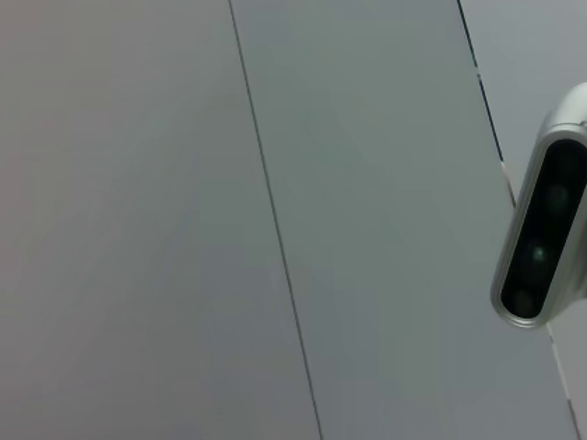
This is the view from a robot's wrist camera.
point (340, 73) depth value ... 76.4 cm.
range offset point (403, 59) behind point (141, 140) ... 28.2 cm.
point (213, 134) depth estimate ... 62.0 cm.
